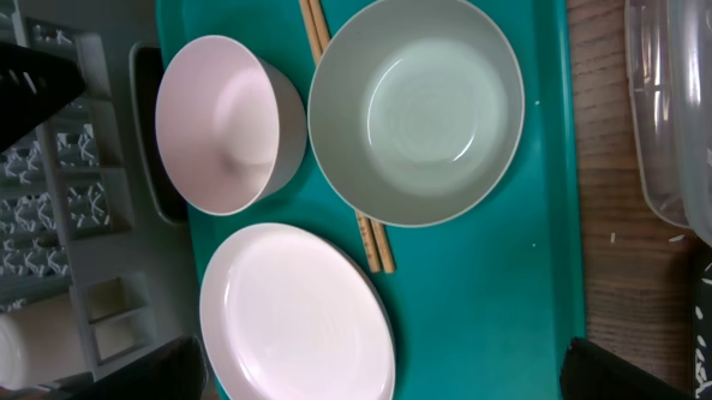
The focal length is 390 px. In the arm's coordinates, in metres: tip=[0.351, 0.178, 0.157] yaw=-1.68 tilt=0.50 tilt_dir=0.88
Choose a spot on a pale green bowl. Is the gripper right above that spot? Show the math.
Pale green bowl: at (417, 103)
Going straight down, the gripper lands at: (491, 234)
Error right in the image ≈ -0.049 m
Error up in the image ≈ 0.079 m
Image right, in the arm's axes = (cos(yaw), sin(yaw)) = (cos(-1.68), sin(-1.68)) = (-0.109, -0.994)
Image up, in the arm's axes = (-sin(yaw), cos(yaw)) = (0.994, -0.109)
Move = error right × image right + error up × image up = -0.049 × (-0.109, -0.994) + 0.079 × (0.994, -0.109) = (0.084, 0.040) m
New position = tip + move = (0.351, 0.178) + (0.084, 0.040) = (0.435, 0.218) m
Distance to move = √(0.084² + 0.040²) = 0.093 m
Lined up (within 0.02 m)? 0.093 ≥ 0.02, so no
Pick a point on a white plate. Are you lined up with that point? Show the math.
White plate: at (297, 335)
Going straight down, the gripper lands at: (491, 234)
Error right in the image ≈ -0.151 m
Error up in the image ≈ -0.099 m
Image right, in the arm's axes = (cos(yaw), sin(yaw)) = (cos(-1.68), sin(-1.68)) = (-0.109, -0.994)
Image up, in the arm's axes = (-sin(yaw), cos(yaw)) = (0.994, -0.109)
Move = error right × image right + error up × image up = -0.151 × (-0.109, -0.994) + (-0.099) × (0.994, -0.109) = (-0.082, 0.161) m
New position = tip + move = (0.351, 0.178) + (-0.082, 0.161) = (0.269, 0.339) m
Distance to move = √((-0.082)² + 0.161²) = 0.181 m
Lined up (within 0.02 m)? 0.181 ≥ 0.02, so no
